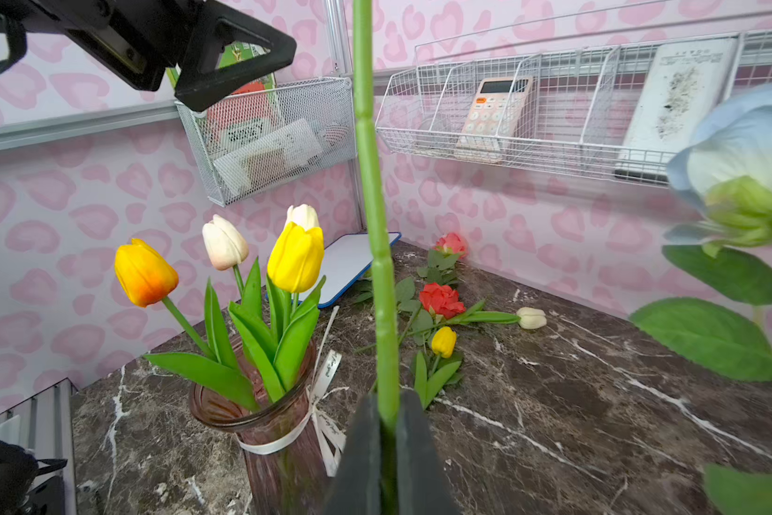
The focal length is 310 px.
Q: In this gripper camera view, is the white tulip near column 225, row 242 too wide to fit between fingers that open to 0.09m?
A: no
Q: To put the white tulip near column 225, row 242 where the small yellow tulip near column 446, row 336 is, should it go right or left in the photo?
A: right
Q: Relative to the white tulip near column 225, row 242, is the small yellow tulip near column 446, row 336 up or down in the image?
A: down
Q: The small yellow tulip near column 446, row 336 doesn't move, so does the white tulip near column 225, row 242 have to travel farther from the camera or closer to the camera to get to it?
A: farther
